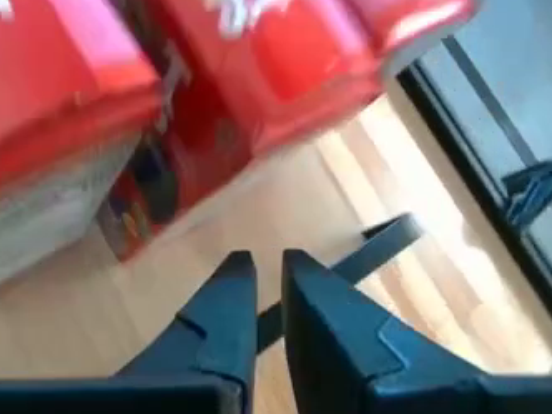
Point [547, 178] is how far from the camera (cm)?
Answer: 50 cm
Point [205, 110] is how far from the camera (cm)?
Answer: 11 cm
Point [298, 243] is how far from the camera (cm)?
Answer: 24 cm
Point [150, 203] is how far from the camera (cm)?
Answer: 15 cm
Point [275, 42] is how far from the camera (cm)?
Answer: 10 cm
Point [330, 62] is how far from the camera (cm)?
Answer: 11 cm
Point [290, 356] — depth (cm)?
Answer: 10 cm
